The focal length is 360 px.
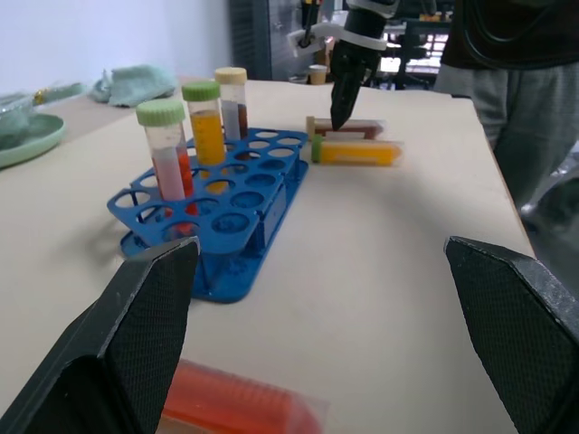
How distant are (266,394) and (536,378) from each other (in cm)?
13.5

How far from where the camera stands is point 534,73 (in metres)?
0.812

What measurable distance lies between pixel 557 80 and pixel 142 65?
0.915 metres

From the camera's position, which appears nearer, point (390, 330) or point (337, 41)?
point (390, 330)

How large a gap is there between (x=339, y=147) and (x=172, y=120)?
9.55 inches

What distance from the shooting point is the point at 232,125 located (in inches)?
15.73

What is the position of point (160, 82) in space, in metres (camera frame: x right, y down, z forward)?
(-0.265, -0.284, 0.729)

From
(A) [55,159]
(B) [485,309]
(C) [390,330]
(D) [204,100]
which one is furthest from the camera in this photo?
(A) [55,159]

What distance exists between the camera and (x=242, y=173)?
0.353m

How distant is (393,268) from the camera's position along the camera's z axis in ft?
0.930

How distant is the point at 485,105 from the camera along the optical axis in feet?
2.821

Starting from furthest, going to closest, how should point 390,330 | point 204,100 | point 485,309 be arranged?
point 204,100 > point 390,330 > point 485,309

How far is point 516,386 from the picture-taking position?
0.230 feet

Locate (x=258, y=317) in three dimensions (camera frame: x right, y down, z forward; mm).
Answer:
(-21, 66, 241)

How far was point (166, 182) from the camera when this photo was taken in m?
0.283

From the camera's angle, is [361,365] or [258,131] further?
[258,131]

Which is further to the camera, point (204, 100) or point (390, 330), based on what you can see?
point (204, 100)

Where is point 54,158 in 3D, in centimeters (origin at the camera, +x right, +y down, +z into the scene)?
(-32.1, -8.5, 48.3)

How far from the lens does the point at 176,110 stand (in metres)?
0.260

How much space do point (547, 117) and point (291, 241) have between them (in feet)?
2.774

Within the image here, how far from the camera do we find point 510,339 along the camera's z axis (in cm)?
7.2

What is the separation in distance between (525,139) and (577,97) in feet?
0.441

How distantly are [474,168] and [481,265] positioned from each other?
41.1 centimetres
